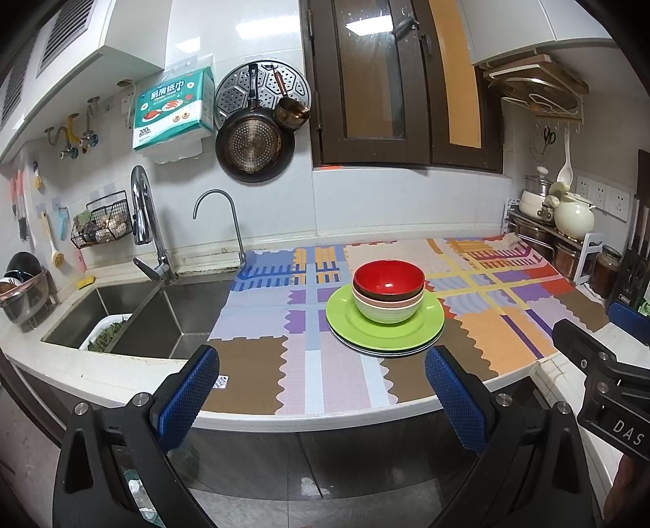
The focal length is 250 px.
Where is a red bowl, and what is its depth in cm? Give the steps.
Position in the image: (378, 279)
Endpoints: (353, 280), (424, 280)
Size in pixels = 424 − 353 = 71 px
Physical size ≈ 12.2 cm
Distance = focal length × physical size / size in pixels = 250 × 12.2 / 71 = 43.0 cm
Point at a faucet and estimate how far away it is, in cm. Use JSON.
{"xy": [145, 220], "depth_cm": 43.1}
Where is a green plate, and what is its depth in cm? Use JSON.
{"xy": [346, 319], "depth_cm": 42.3}
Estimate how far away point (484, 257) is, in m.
0.64
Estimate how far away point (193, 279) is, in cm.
67.8
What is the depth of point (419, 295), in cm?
37.2
